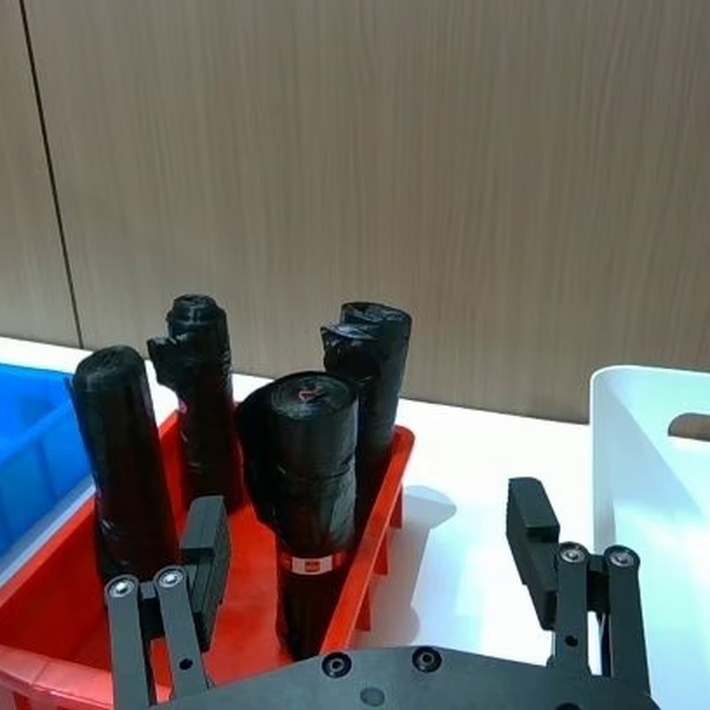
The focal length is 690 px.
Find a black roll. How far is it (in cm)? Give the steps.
Pixel: (136, 536)
Endpoints: (91, 468), (160, 458)
Apparent size = √((160 - 91)² + (468 - 458)²) = 70 px
True size ≈ 3.7 cm
Depth = focal length · true size / apparent size = 690 · 3.7 / 70 = 36.5 cm
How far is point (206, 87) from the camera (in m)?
0.611
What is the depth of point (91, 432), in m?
0.364
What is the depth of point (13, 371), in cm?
56.5
